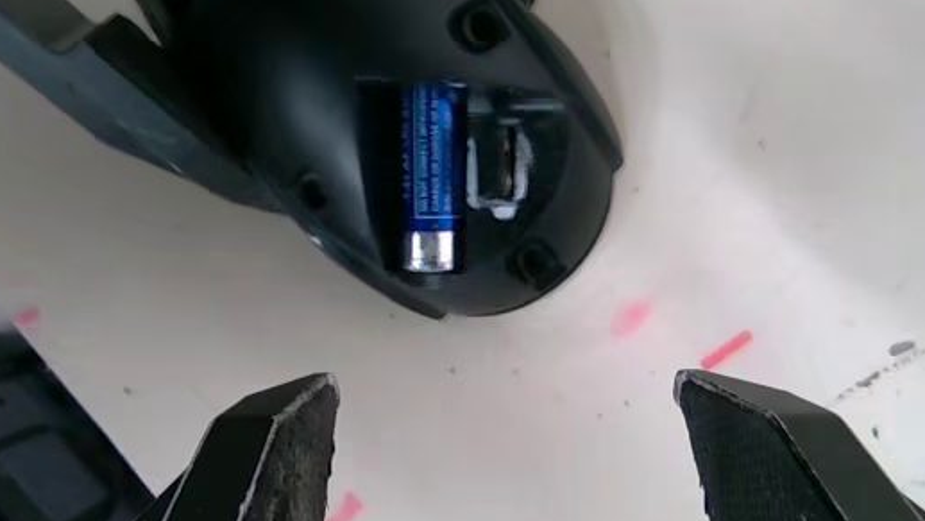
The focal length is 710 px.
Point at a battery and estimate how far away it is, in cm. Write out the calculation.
Position in the image: (432, 106)
Opposite edges: (433, 85), (433, 273)
Size in pixels = 273 - 85 = 188 px
Actual size ≈ 3.5 cm
Distance from the camera = focal length × actual size / size in pixels = 710 × 3.5 / 188 = 13.2 cm
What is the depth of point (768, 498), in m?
0.08
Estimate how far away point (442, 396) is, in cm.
16.7
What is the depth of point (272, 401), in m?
0.09
